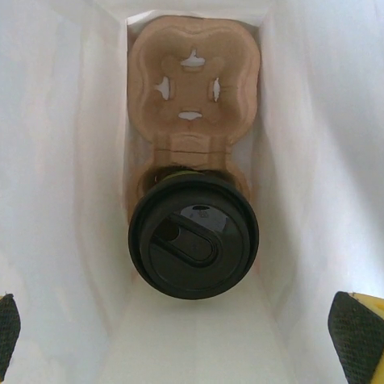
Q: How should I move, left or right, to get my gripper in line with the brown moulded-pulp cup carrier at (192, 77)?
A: right
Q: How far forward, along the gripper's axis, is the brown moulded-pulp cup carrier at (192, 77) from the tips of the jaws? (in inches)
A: 9.6
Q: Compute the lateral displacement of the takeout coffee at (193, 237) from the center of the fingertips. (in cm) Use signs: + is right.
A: 1.5
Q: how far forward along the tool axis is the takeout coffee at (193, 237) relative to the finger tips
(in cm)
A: 10.2
